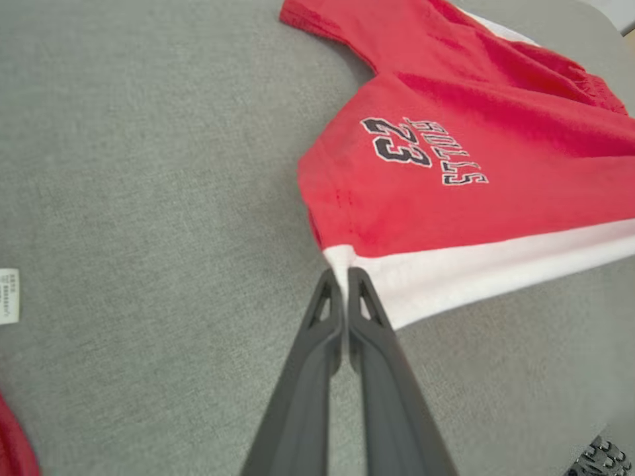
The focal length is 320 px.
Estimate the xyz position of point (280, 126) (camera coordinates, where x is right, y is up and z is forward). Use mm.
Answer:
(-24, 74, 220)

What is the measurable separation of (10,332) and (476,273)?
216mm

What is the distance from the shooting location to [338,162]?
6.40 inches

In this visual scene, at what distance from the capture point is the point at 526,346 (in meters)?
0.234

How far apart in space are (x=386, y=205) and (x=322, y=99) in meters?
0.121

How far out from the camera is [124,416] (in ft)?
0.494

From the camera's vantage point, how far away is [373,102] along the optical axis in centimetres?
21.1

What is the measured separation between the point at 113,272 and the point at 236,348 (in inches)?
2.87

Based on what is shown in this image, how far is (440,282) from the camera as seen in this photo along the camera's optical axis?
0.457ft

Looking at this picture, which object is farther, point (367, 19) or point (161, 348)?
point (367, 19)

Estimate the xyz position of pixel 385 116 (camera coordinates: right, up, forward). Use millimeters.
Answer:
(43, 75, 201)

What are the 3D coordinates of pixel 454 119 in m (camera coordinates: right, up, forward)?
(0.099, 0.086, 0.232)

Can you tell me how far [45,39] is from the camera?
0.202 m

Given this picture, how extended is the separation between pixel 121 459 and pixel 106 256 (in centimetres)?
9.6

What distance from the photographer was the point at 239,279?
182mm

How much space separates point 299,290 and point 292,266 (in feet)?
0.049

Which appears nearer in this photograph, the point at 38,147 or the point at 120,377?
the point at 120,377

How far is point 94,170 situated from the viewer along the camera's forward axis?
18.0 centimetres

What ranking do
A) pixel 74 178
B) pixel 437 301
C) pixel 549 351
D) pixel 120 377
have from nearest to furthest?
pixel 437 301
pixel 120 377
pixel 74 178
pixel 549 351

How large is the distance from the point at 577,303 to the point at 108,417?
1.134 feet

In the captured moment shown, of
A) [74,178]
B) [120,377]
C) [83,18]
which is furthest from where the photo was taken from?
[83,18]

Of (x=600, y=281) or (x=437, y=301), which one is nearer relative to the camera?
(x=437, y=301)

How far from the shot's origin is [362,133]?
0.179m
